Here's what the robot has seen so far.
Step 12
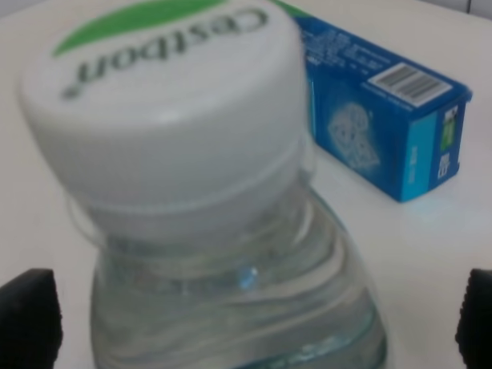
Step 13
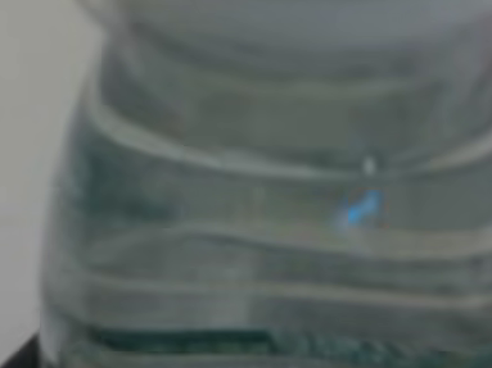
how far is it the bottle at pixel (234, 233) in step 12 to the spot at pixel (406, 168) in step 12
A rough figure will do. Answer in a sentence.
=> The distance separating the bottle at pixel (234, 233) in step 12 and the spot at pixel (406, 168) in step 12 is roughly 4 in.
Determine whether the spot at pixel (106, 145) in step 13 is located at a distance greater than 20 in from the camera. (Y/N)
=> N.
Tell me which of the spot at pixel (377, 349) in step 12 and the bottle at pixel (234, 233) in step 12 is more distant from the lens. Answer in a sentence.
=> Of the spot at pixel (377, 349) in step 12 and the bottle at pixel (234, 233) in step 12, the more distant from the viewpoint is the bottle at pixel (234, 233) in step 12.
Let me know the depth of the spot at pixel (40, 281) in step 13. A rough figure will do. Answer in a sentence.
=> The spot at pixel (40, 281) in step 13 has a depth from the camera of 8 in.
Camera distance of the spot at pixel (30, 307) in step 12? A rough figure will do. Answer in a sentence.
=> The depth of the spot at pixel (30, 307) in step 12 is 4 in.
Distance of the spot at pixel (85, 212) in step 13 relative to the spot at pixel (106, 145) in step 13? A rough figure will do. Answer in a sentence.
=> The actual distance between the spot at pixel (106, 145) in step 13 and the spot at pixel (85, 212) in step 13 is close to 1 in.
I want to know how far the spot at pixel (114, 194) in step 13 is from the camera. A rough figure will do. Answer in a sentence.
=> The depth at the spot at pixel (114, 194) in step 13 is 10 in.
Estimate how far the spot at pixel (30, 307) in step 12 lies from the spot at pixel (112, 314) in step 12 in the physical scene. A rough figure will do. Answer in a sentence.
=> The distance of the spot at pixel (112, 314) in step 12 from the spot at pixel (30, 307) in step 12 is about 5 in.
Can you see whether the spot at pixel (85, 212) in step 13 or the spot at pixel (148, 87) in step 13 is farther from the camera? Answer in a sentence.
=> Of the two, the spot at pixel (85, 212) in step 13 and the spot at pixel (148, 87) in step 13, the farther is the spot at pixel (148, 87) in step 13.
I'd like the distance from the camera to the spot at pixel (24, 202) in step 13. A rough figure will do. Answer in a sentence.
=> From where the picture was taken, the spot at pixel (24, 202) in step 13 is about 9 in away.
